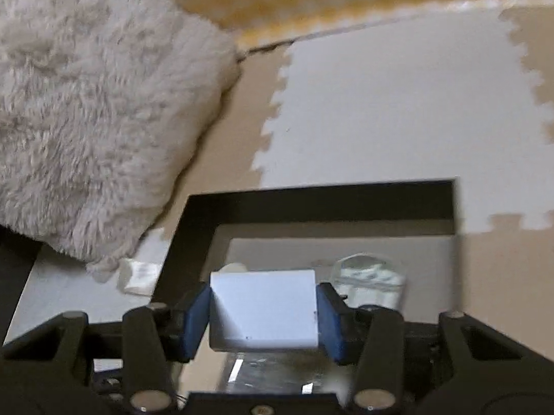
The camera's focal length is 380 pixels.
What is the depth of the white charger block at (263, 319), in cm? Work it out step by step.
Actual span ≈ 2.8 cm
Endpoints: (262, 271), (264, 350)
Apparent span = √((264 − 262)² + (350 − 271)²) = 79 px
Depth = focal length × actual span ÷ apparent span = 380 × 2.8 ÷ 79 = 13.5 cm
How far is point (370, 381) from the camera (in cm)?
6.0
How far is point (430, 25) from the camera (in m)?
0.395
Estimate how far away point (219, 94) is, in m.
0.444
